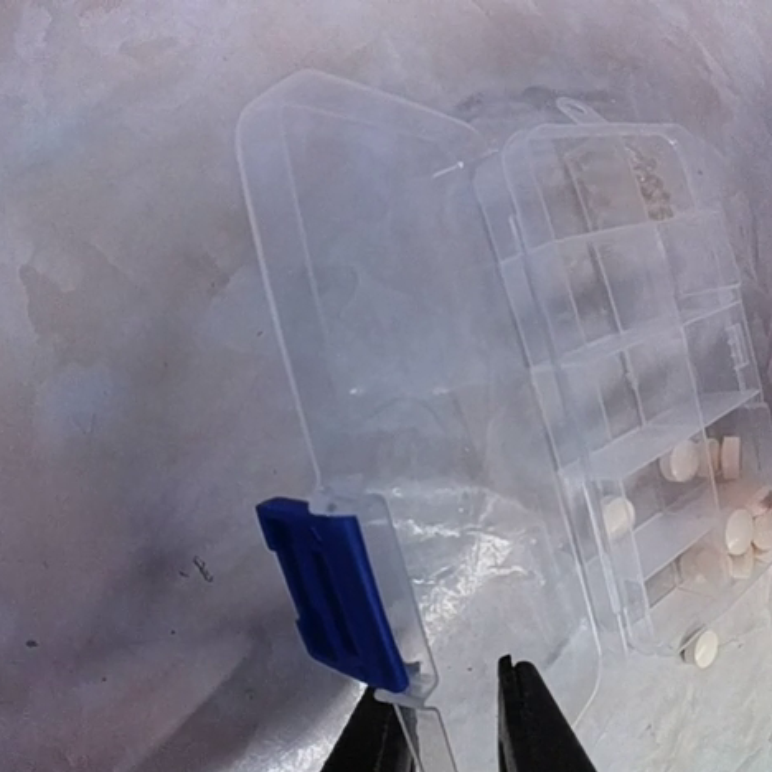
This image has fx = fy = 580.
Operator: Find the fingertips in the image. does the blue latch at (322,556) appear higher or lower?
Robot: higher
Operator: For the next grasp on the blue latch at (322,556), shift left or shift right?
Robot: left
